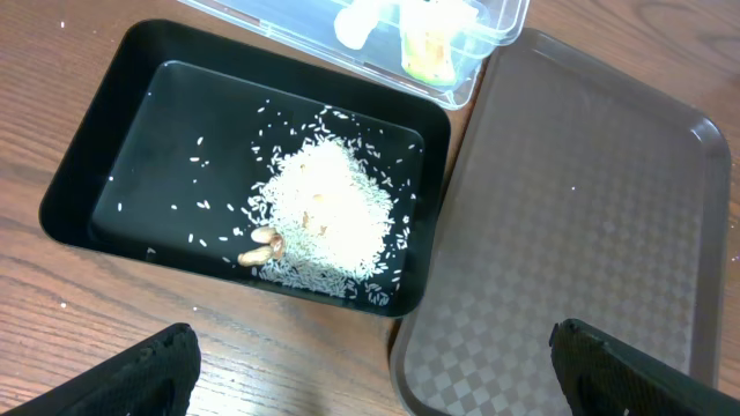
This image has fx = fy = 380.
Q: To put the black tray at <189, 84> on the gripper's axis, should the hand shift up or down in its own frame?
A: up
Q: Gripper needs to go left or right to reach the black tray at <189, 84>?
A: left
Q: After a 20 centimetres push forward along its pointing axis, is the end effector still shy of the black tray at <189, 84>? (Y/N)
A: Y
